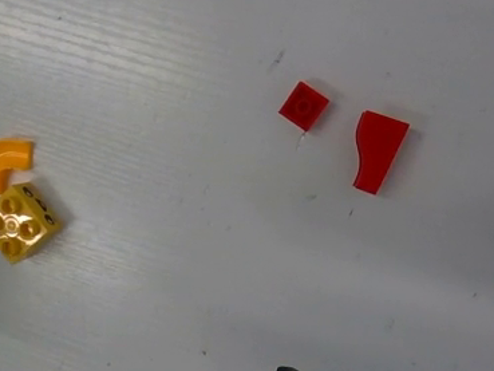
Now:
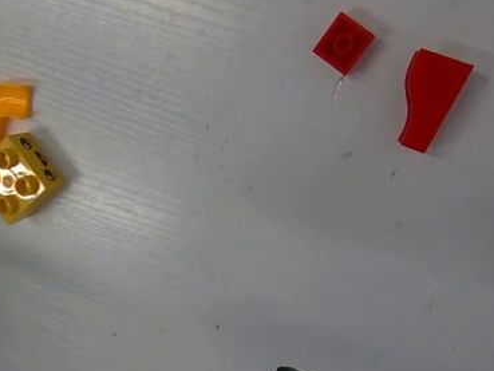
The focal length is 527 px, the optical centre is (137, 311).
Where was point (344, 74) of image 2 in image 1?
[306, 130]
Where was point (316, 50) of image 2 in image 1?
[281, 111]
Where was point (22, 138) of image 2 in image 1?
[24, 187]
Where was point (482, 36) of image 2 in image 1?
[414, 101]
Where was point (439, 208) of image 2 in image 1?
[391, 241]
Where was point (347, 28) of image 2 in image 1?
[306, 94]
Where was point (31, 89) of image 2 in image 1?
[32, 144]
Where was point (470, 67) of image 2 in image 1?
[407, 125]
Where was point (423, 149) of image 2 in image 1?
[374, 191]
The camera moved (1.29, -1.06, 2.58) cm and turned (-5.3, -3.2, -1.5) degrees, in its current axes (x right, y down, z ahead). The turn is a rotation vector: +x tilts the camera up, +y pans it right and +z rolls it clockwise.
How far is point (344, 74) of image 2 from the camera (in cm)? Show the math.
Match in image 1: (306, 130)
Lens distortion: small
Corrected for the turn = (306, 130) rotated by (5.3, 3.2, 1.5) degrees = (352, 74)
Disparity in x = 352 - 344 = 8 px, too small to triangulate
Depth by eye ~ 19.9 cm
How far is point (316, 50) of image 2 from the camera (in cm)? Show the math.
Match in image 1: (281, 111)
Lens distortion: small
Corrected for the turn = (281, 111) rotated by (5.3, 3.2, 1.5) degrees = (326, 53)
Disparity in x = 326 - 316 = 10 px
Pixels from centre = 326 - 137 = 189 px
Depth = (focal length * move right - pixels from centre * move ahead) / disparity = (527 * 1.29 - 189 * 2.58) / 10 = (679.83 - 487.62) / 10 = 192.21 / 10 = 19.2 cm
